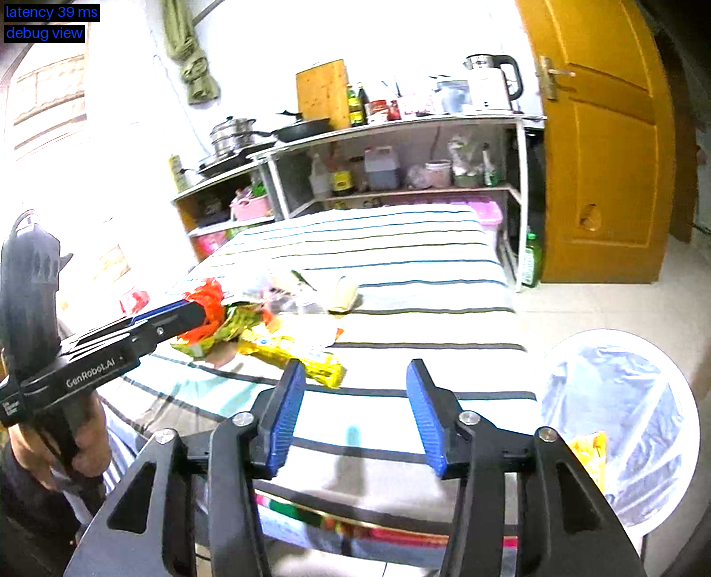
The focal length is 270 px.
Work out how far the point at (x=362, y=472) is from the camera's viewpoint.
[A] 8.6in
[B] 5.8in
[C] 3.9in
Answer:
B
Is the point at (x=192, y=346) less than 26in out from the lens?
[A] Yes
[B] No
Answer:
A
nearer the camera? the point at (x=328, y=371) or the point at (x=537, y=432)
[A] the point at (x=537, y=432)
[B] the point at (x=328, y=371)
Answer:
A
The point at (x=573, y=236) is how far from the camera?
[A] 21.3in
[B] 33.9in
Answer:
B
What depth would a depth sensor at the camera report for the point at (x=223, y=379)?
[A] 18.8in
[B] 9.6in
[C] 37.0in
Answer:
B
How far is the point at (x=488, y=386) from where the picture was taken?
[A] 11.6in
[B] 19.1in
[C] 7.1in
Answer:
C
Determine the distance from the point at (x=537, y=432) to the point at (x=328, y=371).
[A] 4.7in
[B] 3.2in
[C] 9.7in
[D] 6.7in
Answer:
D
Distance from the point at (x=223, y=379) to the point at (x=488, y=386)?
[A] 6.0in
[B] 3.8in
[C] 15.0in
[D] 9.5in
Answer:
D
